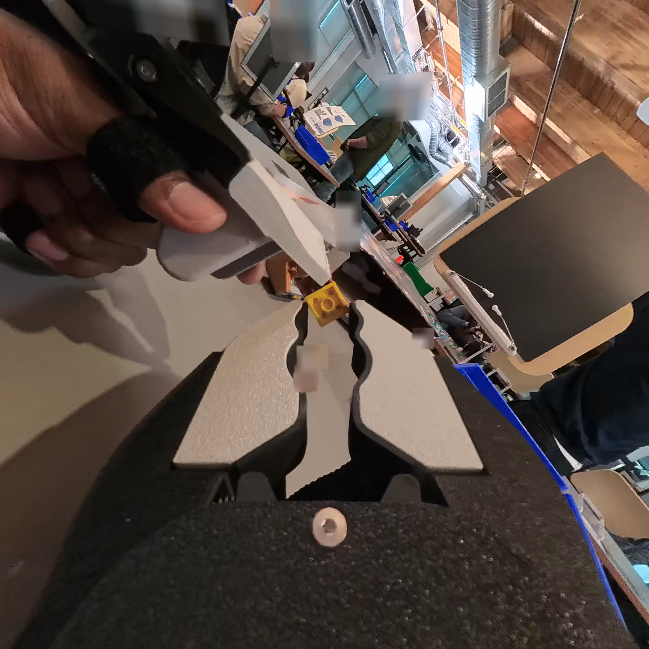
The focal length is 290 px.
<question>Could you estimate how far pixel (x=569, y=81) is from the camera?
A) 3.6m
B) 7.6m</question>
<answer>A) 3.6m</answer>
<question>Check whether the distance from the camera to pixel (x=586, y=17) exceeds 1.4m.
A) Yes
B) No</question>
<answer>A) Yes</answer>
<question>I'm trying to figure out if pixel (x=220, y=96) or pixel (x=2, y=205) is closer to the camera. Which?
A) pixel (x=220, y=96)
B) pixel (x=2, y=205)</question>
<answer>B) pixel (x=2, y=205)</answer>
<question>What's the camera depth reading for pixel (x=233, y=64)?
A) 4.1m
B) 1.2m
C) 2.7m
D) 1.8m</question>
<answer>D) 1.8m</answer>
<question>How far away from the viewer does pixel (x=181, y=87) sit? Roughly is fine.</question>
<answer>0.1m</answer>
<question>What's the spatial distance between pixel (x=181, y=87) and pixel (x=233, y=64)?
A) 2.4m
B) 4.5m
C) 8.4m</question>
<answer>A) 2.4m</answer>
